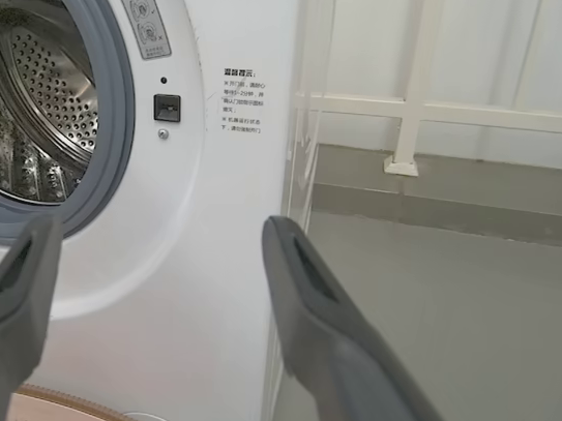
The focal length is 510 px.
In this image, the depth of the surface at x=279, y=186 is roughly 0.41m.
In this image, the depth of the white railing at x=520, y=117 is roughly 1.33m.
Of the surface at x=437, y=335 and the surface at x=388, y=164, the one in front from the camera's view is the surface at x=437, y=335.
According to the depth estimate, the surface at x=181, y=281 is 0.46m from the camera.
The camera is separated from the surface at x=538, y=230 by 1.27m.
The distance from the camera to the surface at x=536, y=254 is 1.24m.
